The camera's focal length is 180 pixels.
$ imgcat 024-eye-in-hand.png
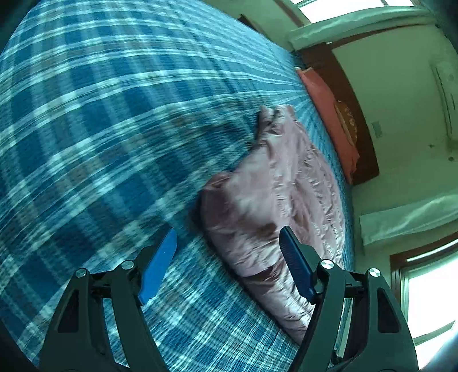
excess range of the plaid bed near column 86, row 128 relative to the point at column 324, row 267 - 2.0 cm.
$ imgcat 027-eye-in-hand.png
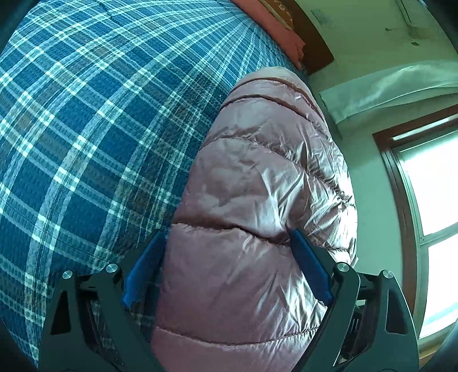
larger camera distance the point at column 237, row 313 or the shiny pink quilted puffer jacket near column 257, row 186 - The shiny pink quilted puffer jacket near column 257, row 186.
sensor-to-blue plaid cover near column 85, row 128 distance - 7.9 cm.
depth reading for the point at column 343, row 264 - 6.8 cm.
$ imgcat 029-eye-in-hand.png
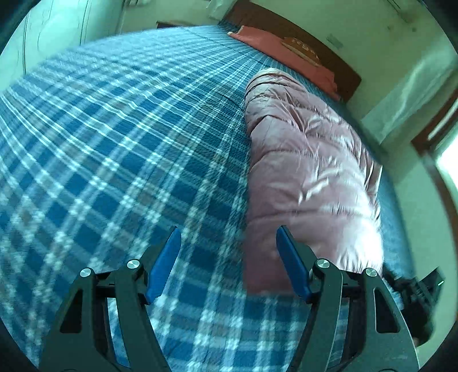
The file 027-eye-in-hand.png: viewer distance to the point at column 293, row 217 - 10.2 cm.
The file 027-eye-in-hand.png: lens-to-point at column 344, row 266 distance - 6.7 cm.
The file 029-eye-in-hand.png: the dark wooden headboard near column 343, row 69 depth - 128.7 cm.
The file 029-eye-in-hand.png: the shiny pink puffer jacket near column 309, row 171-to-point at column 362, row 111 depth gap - 111.3 cm.
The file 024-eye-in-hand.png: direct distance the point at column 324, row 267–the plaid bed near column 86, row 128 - 16.6 cm.
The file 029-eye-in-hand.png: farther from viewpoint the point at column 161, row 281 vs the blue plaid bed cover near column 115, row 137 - The blue plaid bed cover near column 115, row 137.
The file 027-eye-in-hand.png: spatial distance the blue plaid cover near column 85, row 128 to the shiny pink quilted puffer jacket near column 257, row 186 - 11.2 cm.
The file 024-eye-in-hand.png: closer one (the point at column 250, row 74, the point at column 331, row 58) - The point at column 250, row 74.
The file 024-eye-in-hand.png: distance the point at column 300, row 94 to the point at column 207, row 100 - 71.7 cm.
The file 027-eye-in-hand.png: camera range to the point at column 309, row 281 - 8.0 cm.
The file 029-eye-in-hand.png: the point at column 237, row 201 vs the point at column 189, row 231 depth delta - 4.1 cm.
